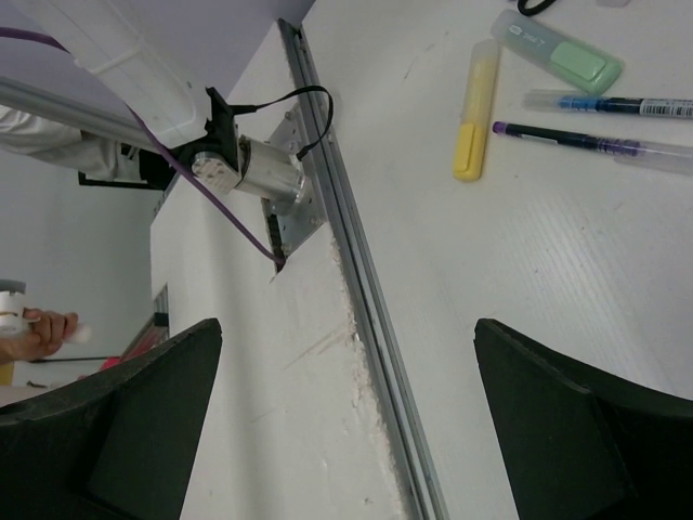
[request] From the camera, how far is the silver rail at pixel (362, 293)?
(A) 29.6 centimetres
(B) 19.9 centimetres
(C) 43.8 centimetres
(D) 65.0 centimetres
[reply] (C)
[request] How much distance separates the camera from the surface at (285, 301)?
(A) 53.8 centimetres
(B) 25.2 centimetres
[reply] (A)
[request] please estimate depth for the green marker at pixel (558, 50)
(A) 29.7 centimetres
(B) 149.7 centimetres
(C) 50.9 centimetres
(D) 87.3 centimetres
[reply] (A)
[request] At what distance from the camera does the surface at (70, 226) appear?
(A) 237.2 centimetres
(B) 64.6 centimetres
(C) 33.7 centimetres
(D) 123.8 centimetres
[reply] (A)
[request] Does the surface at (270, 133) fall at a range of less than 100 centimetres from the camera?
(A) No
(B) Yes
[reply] (B)
